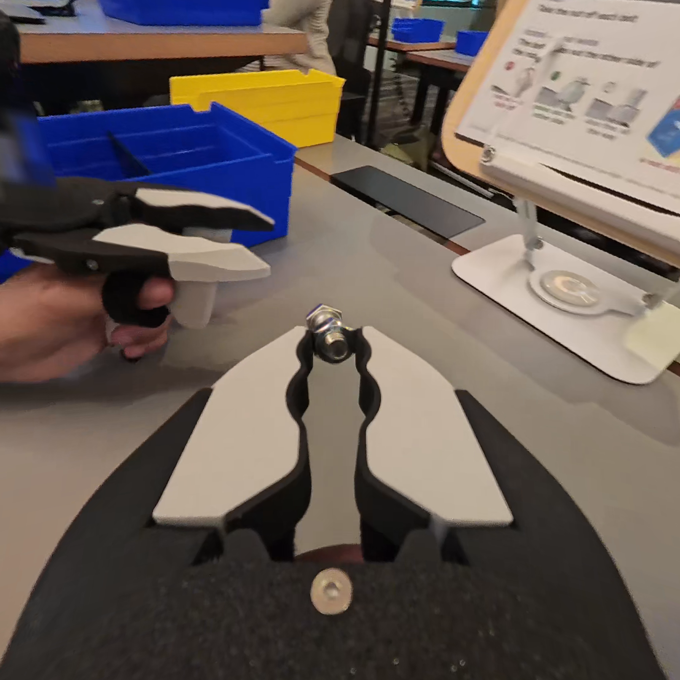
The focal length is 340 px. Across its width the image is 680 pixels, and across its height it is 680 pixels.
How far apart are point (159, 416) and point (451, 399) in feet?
0.76

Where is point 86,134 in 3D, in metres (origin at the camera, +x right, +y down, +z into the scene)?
(-0.302, -0.242, 0.416)

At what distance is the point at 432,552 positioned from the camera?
0.182 feet

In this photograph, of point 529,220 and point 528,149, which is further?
point 529,220

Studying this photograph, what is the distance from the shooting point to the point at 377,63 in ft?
3.41

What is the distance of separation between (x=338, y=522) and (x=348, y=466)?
0.122 ft

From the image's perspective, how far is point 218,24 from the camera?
2.354 ft

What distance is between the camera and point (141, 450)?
0.07 meters

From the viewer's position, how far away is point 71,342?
0.24 m

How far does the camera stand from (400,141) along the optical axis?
8.973ft

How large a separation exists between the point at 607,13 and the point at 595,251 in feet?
0.93

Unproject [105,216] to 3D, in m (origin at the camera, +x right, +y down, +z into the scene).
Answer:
(-0.141, -0.072, 0.206)

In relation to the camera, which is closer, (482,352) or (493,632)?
(493,632)

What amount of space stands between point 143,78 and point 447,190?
57.0 centimetres

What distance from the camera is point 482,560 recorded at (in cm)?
5.5

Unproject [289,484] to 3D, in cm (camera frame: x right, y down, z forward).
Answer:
(-1.0, 3.0, 6.7)

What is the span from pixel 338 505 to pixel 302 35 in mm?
883

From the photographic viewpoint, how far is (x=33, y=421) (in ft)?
0.78

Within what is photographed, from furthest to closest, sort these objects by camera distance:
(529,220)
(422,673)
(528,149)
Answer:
1. (529,220)
2. (528,149)
3. (422,673)

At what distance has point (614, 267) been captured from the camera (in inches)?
17.41

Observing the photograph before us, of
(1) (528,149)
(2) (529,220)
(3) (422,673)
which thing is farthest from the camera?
(2) (529,220)

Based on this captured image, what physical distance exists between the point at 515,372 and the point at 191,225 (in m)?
0.29

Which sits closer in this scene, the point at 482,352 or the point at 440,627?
the point at 440,627
